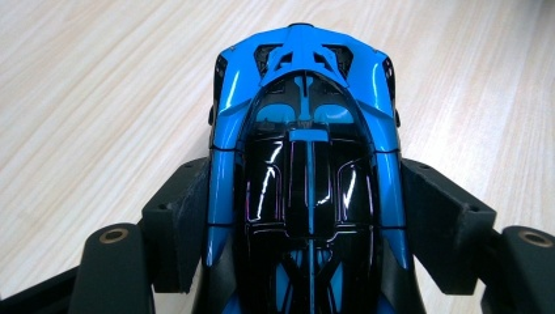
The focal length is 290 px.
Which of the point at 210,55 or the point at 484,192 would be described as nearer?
the point at 484,192

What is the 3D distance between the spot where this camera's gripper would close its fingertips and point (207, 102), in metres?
0.103

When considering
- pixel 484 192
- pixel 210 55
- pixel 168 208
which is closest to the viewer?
pixel 168 208

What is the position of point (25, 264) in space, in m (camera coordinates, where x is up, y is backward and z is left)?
(-0.059, -0.154, 0.137)

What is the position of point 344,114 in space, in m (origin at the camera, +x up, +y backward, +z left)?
(0.013, -0.086, -0.020)

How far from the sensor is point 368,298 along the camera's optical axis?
0.070 metres

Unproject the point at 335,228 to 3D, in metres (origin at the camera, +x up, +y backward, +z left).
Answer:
(-0.018, -0.071, -0.015)

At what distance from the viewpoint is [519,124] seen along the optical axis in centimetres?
17.9

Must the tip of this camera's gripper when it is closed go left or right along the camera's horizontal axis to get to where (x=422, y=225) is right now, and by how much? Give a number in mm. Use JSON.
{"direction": "right", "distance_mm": 30}

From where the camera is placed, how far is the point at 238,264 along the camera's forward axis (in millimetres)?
72

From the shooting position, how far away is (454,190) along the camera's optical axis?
2.73 inches

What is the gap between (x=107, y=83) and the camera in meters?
0.196

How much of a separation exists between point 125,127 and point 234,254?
5.81 inches

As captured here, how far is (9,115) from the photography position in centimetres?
18.7

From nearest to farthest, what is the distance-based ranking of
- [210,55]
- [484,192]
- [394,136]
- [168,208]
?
[168,208] < [394,136] < [484,192] < [210,55]

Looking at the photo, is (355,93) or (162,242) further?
(355,93)

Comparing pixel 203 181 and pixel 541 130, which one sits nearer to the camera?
pixel 203 181

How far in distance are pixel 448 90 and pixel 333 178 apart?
159 mm

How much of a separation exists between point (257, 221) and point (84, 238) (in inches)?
5.40

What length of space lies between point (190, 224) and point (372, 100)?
6.3 cm

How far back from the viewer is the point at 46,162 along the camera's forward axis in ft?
0.574

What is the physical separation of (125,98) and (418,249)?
0.632ft

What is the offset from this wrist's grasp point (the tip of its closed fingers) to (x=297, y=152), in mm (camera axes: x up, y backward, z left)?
(9, 37, 4)

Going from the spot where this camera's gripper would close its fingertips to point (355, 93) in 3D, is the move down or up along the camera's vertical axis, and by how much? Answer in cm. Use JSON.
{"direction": "up", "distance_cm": 2.7}

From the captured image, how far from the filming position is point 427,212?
0.243 feet

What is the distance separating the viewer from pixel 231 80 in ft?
0.297

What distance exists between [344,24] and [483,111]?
0.113 metres
